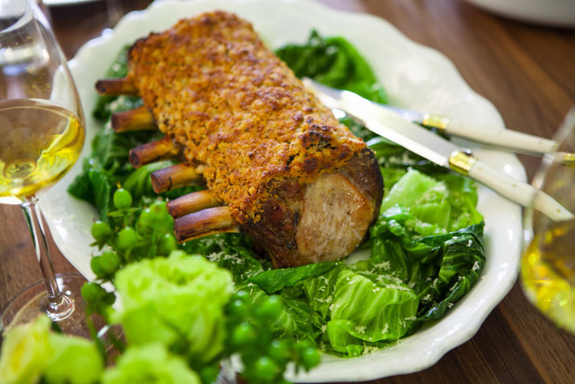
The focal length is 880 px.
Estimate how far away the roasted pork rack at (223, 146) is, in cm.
74.0
